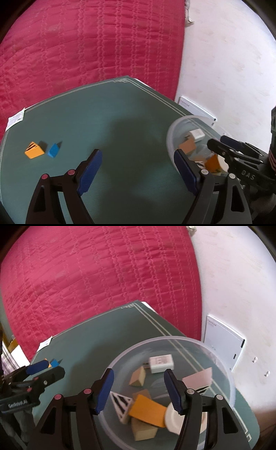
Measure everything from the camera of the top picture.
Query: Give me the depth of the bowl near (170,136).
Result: 8.8 inches
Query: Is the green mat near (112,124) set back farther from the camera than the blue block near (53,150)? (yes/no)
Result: yes
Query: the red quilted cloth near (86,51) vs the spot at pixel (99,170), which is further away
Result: the red quilted cloth near (86,51)
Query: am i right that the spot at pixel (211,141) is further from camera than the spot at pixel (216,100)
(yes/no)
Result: no
